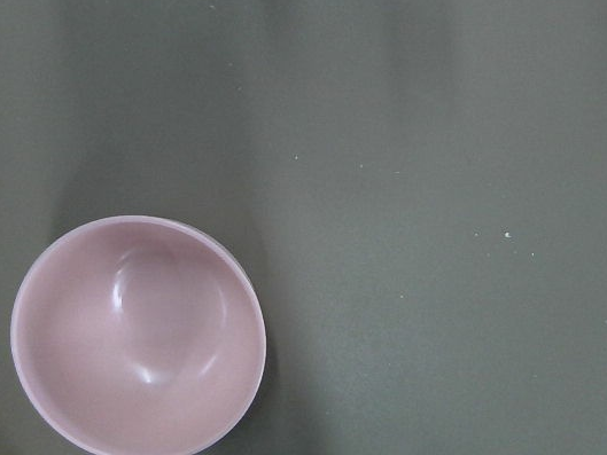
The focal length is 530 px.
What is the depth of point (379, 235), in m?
0.325
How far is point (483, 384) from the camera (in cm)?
33.2
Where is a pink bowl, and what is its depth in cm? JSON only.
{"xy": [140, 340], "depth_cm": 32.8}
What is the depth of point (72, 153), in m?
0.325
